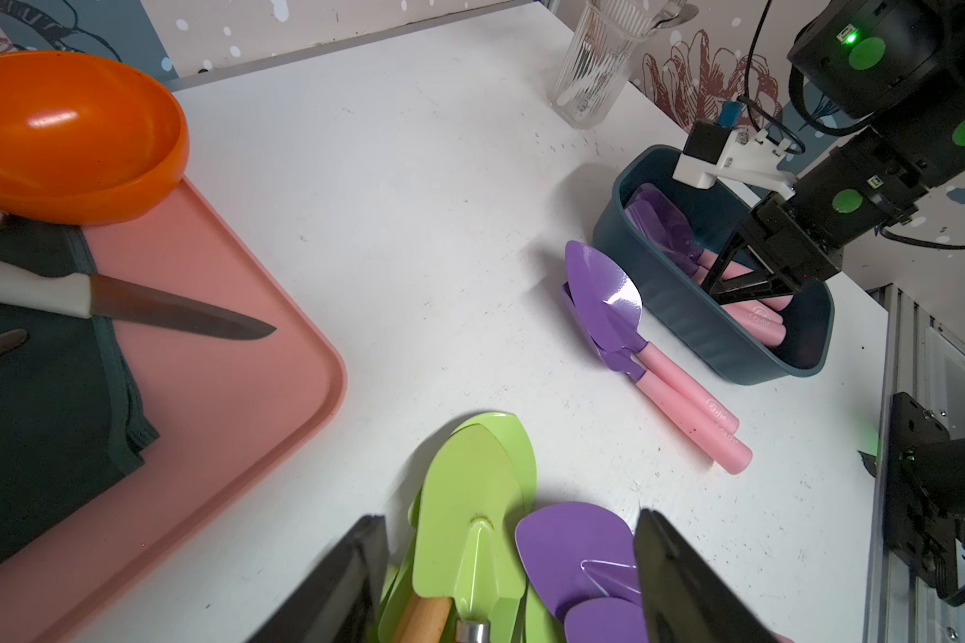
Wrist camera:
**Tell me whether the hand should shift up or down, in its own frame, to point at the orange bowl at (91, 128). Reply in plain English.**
In the gripper's own frame, pointing straight at the orange bowl at (91, 128) requires the gripper to move up.

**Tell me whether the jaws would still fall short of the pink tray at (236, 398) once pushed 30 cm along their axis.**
no

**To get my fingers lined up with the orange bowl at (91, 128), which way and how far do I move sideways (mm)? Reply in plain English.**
The off-center distance of the orange bowl at (91, 128) from the gripper centerline is 274 mm to the left.

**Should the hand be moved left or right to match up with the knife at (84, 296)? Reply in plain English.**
Measured against the claw, the knife at (84, 296) lies left.

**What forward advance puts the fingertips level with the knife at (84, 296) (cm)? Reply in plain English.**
The forward distance from the fingertips along the gripper's axis to the knife at (84, 296) is 13.4 cm.

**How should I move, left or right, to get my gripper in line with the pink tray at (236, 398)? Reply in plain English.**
Relative to my fingers, the pink tray at (236, 398) is on my left.

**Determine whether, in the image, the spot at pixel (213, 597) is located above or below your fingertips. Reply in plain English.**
The spot at pixel (213, 597) appears below the fingertips in the image.

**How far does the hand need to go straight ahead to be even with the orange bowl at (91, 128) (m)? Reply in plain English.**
Counting only the direction the gripper points, the orange bowl at (91, 128) is ahead of the jaw tips by 0.203 m.

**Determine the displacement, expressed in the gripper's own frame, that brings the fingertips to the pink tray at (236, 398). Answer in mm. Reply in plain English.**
Using the gripper's own axes, the move from the fingertips to the pink tray at (236, 398) is 169 mm to the left, 55 mm down and 119 mm forward.

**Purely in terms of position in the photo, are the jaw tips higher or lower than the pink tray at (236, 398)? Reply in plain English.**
In the photo, the jaw tips appear lower than the pink tray at (236, 398).

